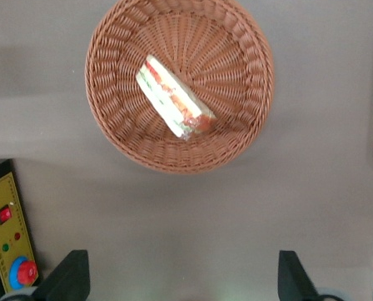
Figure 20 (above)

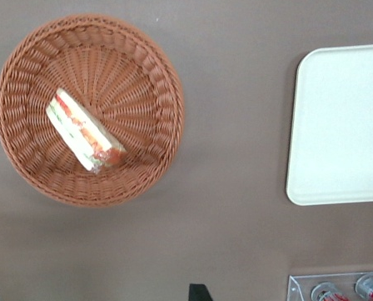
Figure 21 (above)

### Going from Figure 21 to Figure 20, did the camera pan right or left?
left

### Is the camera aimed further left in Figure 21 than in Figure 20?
no

